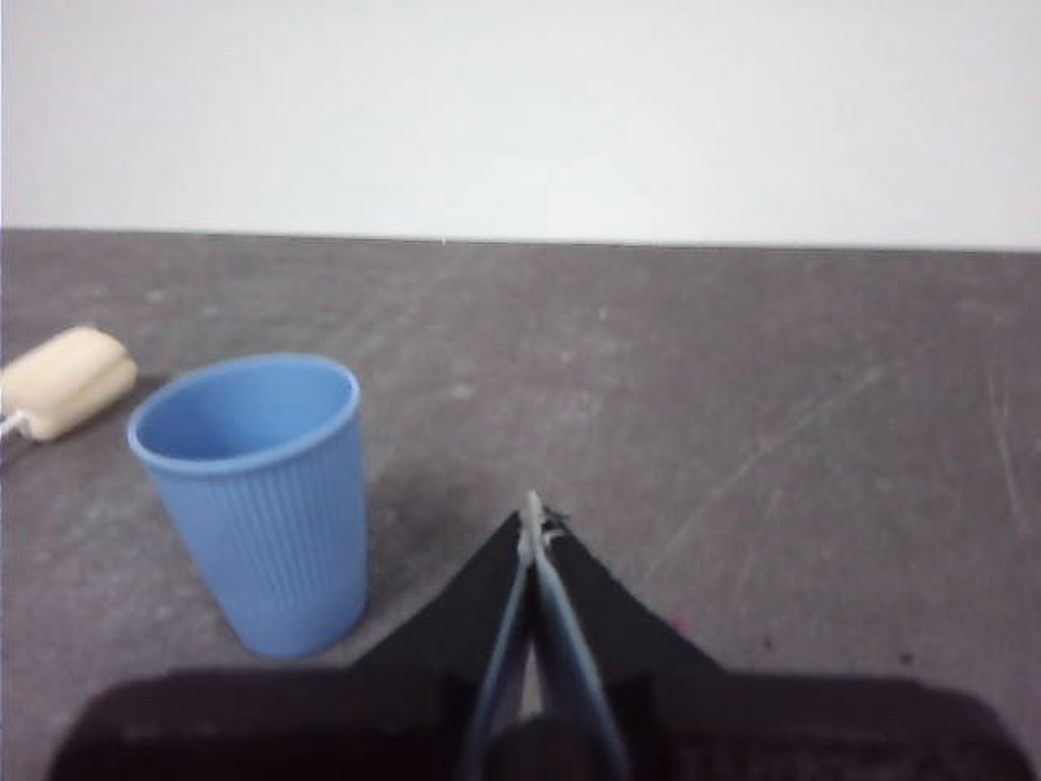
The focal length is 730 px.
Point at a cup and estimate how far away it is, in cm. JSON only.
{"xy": [265, 488], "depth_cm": 25.5}
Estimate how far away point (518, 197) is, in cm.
74.2
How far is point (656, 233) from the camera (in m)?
0.733
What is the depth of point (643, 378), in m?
0.501
